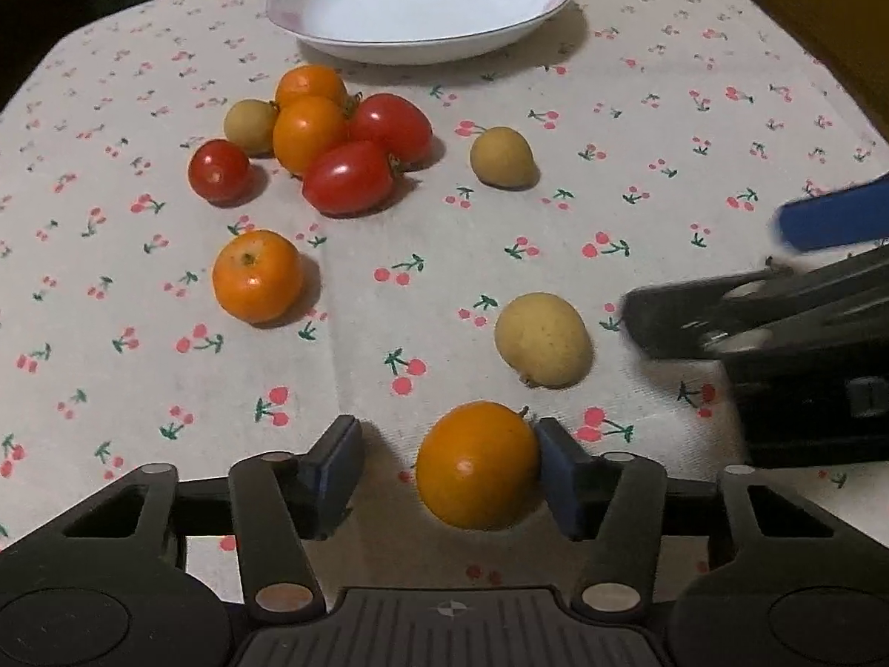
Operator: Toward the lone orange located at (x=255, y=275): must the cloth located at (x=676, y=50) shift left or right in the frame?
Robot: left
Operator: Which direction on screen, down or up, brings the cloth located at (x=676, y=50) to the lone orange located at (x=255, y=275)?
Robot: down
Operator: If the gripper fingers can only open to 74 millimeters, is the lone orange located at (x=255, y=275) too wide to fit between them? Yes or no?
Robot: no
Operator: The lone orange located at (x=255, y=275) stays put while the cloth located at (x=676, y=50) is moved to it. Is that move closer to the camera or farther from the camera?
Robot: closer
